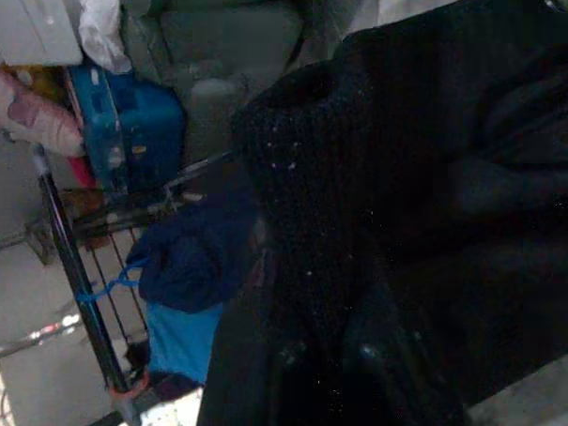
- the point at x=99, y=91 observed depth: 100.5 centimetres.
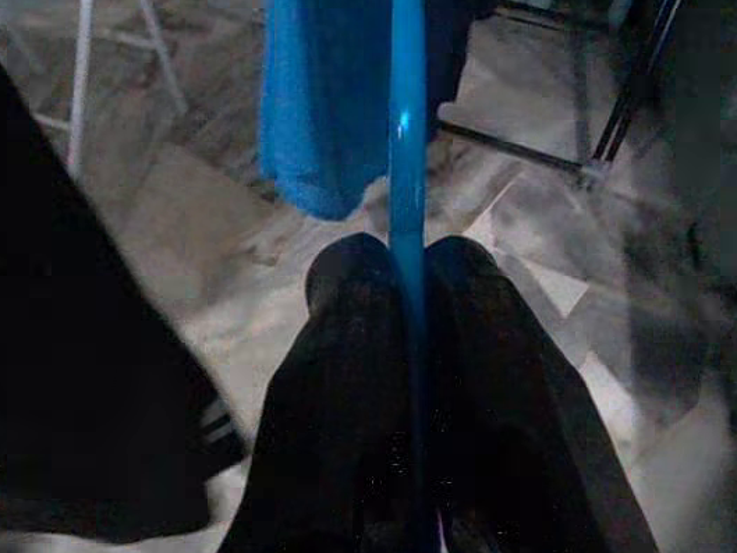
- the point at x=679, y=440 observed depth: 84.8 centimetres.
